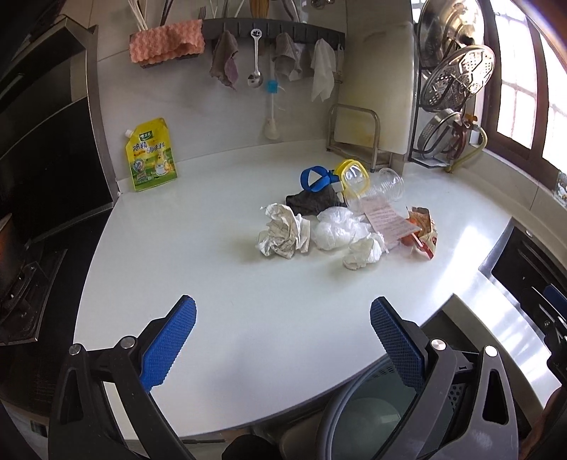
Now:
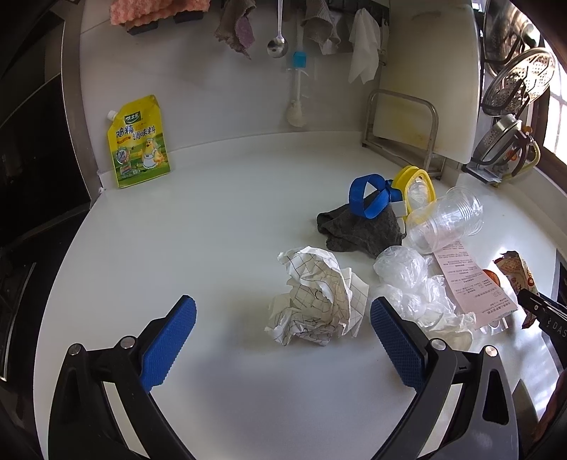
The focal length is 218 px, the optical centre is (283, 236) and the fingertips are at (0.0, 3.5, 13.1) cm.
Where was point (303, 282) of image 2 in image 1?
[273, 217]
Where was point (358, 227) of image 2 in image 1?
[310, 199]
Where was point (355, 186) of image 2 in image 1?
[304, 173]
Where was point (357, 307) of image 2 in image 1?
[304, 233]
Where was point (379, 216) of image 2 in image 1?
[322, 191]
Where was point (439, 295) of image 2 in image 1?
[359, 228]
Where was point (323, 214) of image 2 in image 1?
[290, 196]
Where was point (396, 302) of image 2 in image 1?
[327, 229]
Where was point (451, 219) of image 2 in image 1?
[375, 189]
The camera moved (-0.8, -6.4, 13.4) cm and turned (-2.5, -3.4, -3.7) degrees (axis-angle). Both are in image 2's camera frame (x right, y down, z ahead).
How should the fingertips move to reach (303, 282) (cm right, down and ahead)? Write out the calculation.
Same point in image 1: (273, 217)
Lens distortion: small
Without the rotation = (273, 217) rotated by (2.5, 3.4, 3.7) degrees = (287, 207)
Shift in y = 207 - 282 = -75 px
Pixels from centre = 207 - 236 = -29 px
Depth = (focal length × move down - pixels from centre × move ahead) / shift = (218 × (-6.4) - (-29) × 13.4) / (-75) = (-1395.2 - (-388.6)) / (-75) = -1006.6 / (-75) = 13.4 cm
Right of the camera = (x - centre x) × depth / focal length = (303 - 283) × 13.4 / 218 = 1.2 cm
Down from the camera = (y - centre y) × depth / focal length = (282 - 236) × 13.4 / 218 = 2.8 cm
From the fingertips = (right, down, depth) - fingertips = (1.2, 2.8, 13.4) - (0.0, 3.5, 13.1) = (1.2, -0.7, 0.3) cm
Would the fingertips close on that exact spot? maybe
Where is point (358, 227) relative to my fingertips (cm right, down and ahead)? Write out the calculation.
Same point in image 1: (310, 199)
Lens distortion: small
Without the rotation = (310, 199) rotated by (2.5, 3.4, 3.7) degrees = (326, 191)
Shift in y = 191 - 227 = -36 px
Pixels from centre = 191 - 236 = -45 px
Depth = (focal length × move down - pixels from centre × move ahead) / shift = (218 × (-6.4) - (-45) × 13.4) / (-36) = (-1395.2 - (-603)) / (-36) = -792.2 / (-36) = 22.0 cm
Right of the camera ≈ 7.9 cm
Down from the camera ≈ -1.0 cm
From the fingertips = (right, down, depth) - fingertips = (7.9, -1.0, 22.0) - (0.0, 3.5, 13.1) = (7.9, -4.5, 8.9) cm
Would the fingertips close on that exact spot? no
